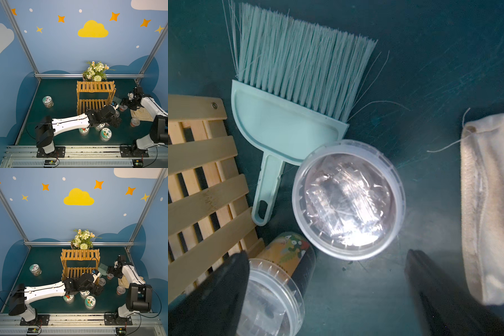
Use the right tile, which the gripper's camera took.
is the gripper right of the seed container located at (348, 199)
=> No
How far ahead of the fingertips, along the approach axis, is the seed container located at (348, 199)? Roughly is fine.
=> I'd say 1 inch.
